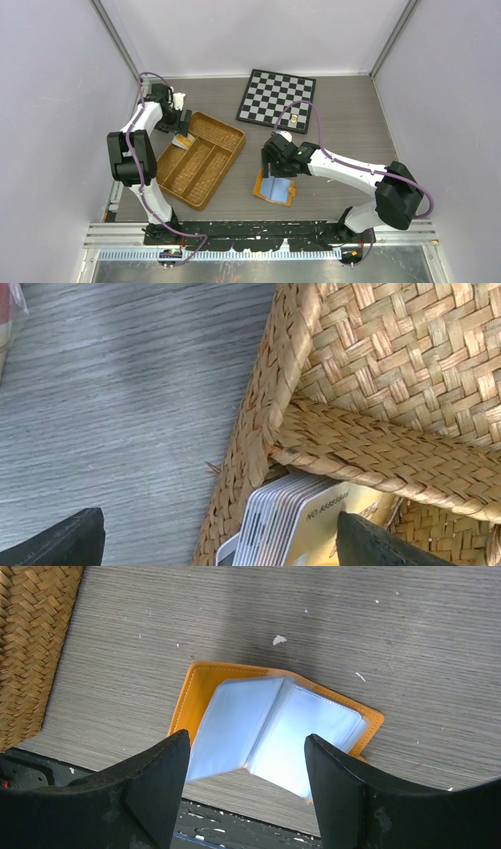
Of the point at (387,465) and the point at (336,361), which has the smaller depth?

The point at (387,465).

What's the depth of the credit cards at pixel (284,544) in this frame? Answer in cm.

13.1 centimetres.

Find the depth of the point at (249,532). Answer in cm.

13.1 centimetres.

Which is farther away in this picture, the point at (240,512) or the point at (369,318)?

The point at (369,318).

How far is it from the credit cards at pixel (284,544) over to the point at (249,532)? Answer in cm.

1.1 centimetres.

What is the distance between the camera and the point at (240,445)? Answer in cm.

15.0 centimetres.

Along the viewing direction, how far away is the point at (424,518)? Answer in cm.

18.2 centimetres.

